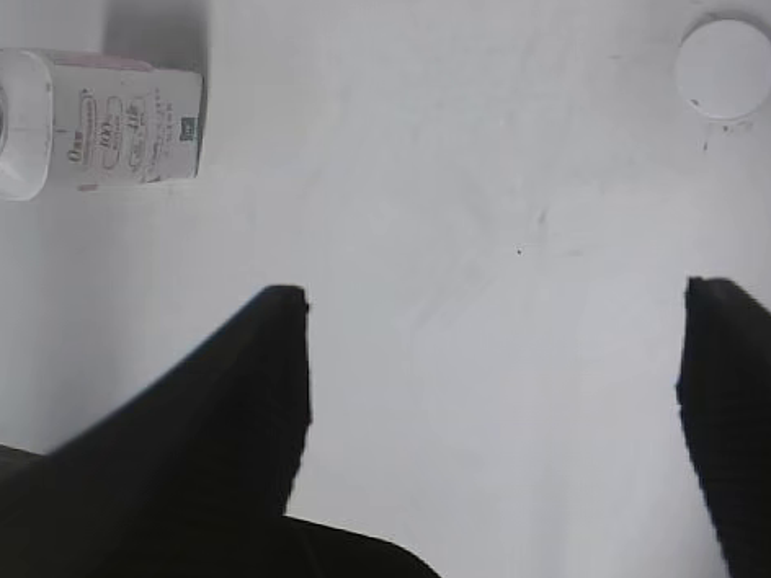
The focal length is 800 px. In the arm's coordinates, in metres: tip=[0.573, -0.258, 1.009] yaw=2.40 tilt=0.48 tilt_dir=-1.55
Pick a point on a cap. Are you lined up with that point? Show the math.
Cap: pixel (727, 66)
Going straight down, the gripper lands at: (667, 189)
Offset right in the image ≈ 0.023 m
Offset up in the image ≈ 0.050 m
Image right, in the arm's axes = (cos(yaw), sin(yaw)) = (cos(2.40), sin(2.40)) = (-0.737, 0.675)
Image up, in the arm's axes = (-sin(yaw), cos(yaw)) = (-0.675, -0.737)
Move = offset right × image right + offset up × image up = 0.023 × (-0.737, 0.675) + 0.050 × (-0.675, -0.737) = (-0.051, -0.021) m
Target = tip + move = (0.573, -0.258) + (-0.051, -0.021) = (0.522, -0.279) m
Distance to move = √((-0.051)² + (-0.021)²) = 0.055 m
Lined up (within 0.02 m)? 0.055 ≥ 0.02, so no
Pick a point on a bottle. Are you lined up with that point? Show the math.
Bottle: pixel (84, 120)
Going straight down, the gripper lands at: (667, 189)
Offset right in the image ≈ -0.220 m
Offset up in the image ≈ 0.030 m
Image right, in the arm's axes = (cos(yaw), sin(yaw)) = (cos(2.40), sin(2.40)) = (-0.737, 0.675)
Image up, in the arm's axes = (-sin(yaw), cos(yaw)) = (-0.675, -0.737)
Move = offset right × image right + offset up × image up = -0.220 × (-0.737, 0.675) + 0.030 × (-0.675, -0.737) = (0.142, -0.171) m
Target = tip + move = (0.573, -0.258) + (0.142, -0.171) = (0.715, -0.429) m
Distance to move = √(0.142² + (-0.171)²) = 0.222 m
Lined up (within 0.02 m)? 0.222 ≥ 0.02, so no
